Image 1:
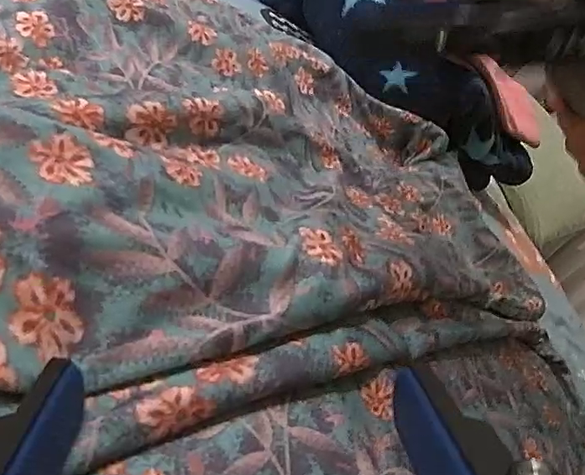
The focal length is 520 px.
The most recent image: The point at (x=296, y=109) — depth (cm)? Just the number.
29.3
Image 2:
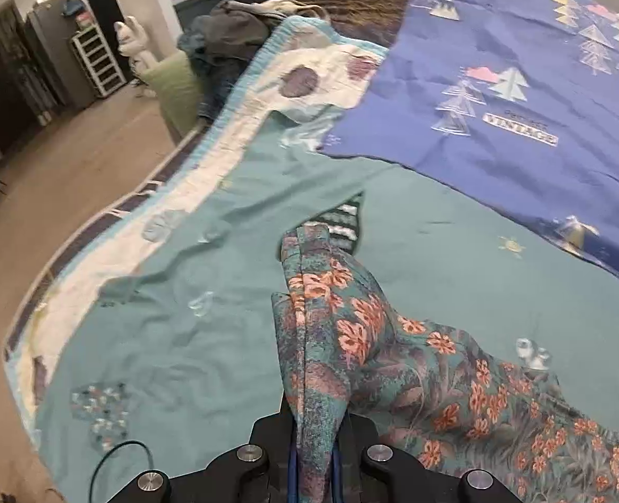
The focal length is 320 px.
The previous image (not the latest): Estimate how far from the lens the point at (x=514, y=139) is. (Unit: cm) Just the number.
42.8
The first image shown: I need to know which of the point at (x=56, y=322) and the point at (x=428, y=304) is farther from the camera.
point at (x=428, y=304)
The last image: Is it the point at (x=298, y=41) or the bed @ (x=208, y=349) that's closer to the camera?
bed @ (x=208, y=349)
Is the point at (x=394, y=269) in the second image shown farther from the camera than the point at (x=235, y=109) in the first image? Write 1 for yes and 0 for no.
1
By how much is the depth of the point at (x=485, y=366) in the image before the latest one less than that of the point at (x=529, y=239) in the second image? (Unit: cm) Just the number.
14.5
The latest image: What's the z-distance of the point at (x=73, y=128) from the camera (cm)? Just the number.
251.1
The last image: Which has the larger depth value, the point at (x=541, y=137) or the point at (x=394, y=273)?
point at (x=541, y=137)
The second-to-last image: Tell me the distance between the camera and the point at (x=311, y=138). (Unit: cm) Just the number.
26.7
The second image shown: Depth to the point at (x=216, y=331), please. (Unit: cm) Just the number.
46.3
